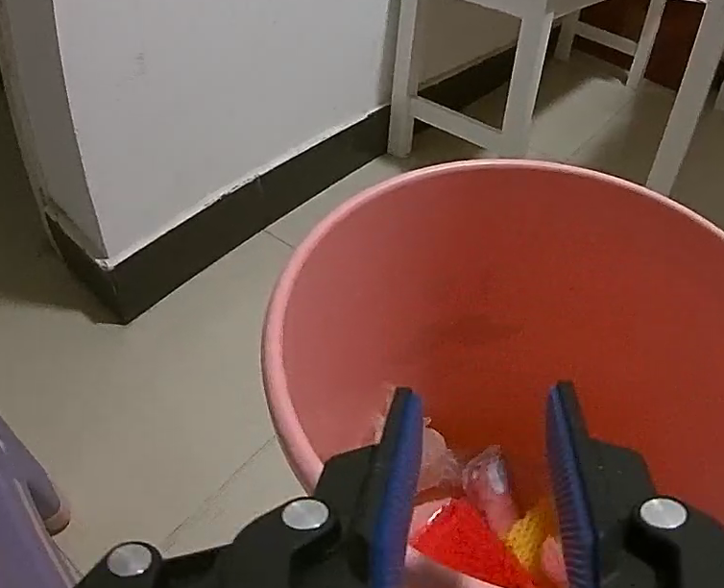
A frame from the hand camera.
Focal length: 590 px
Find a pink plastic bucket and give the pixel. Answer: column 540, row 291
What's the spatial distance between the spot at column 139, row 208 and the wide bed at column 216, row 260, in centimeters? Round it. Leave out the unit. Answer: Not in frame.
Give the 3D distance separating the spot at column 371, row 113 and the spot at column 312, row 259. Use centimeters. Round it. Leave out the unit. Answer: 97
